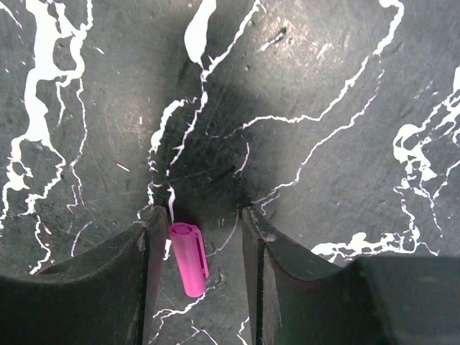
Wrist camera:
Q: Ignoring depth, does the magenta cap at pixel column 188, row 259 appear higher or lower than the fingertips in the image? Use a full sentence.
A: In the image, the magenta cap at pixel column 188, row 259 appears lower than the fingertips.
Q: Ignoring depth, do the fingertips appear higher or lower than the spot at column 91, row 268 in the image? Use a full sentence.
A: In the image, the fingertips appear higher than the spot at column 91, row 268.
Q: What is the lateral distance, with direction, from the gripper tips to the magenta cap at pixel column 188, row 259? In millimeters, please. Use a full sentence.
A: For the fingers to line up with the magenta cap at pixel column 188, row 259, the hand should shift 7 mm to the left.
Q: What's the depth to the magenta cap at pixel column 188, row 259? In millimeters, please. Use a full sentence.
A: From the lens, the magenta cap at pixel column 188, row 259 is about 153 mm away.
